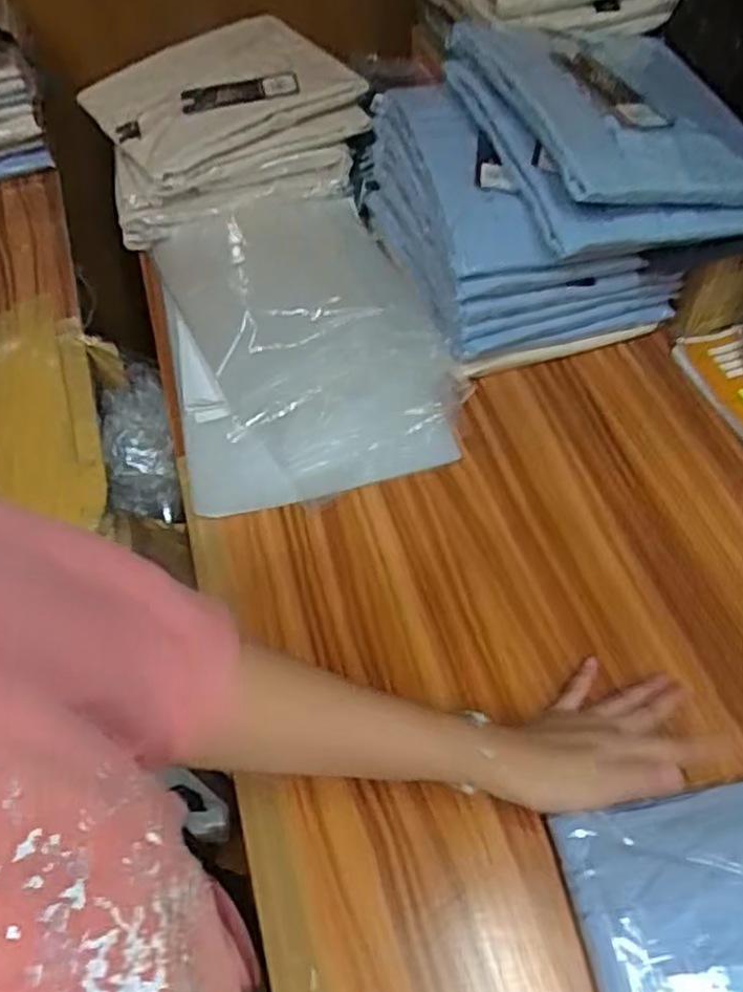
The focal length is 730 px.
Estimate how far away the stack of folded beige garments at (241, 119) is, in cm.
81.6
